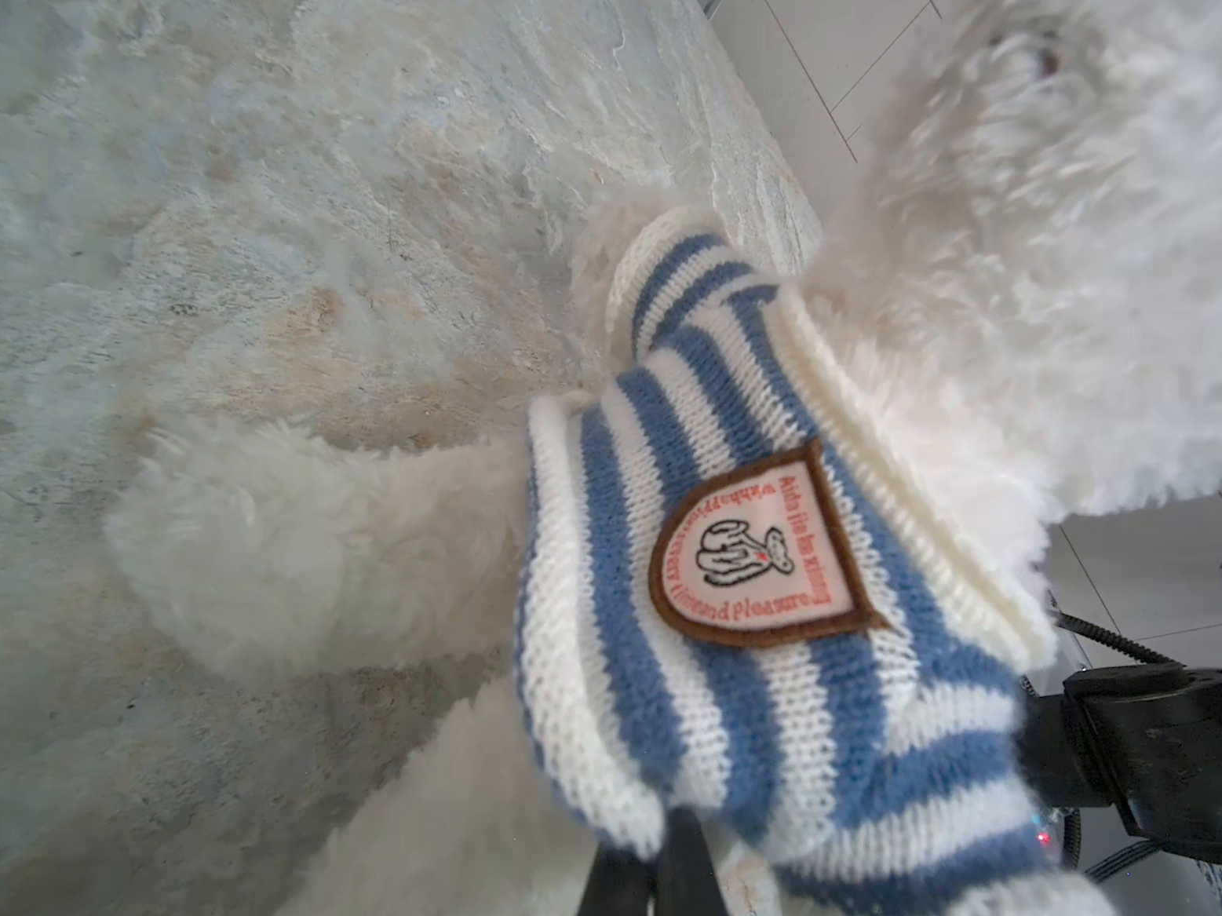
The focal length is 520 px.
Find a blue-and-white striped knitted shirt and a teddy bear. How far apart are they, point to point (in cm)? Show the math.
Blue-and-white striped knitted shirt: at (840, 743), depth ≈ 7.7 cm
Teddy bear: at (746, 551), depth ≈ 8.8 cm
Difference across the image ≈ 2.8 cm
Depth difference = 8.8 − 7.7 = 1.1 cm
Distance = √(difference across the image² + depth difference²) = √(2.8² + 1.1²) = 3.0 cm
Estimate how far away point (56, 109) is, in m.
0.179
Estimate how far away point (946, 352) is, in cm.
10.0
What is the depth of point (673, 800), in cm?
7.7
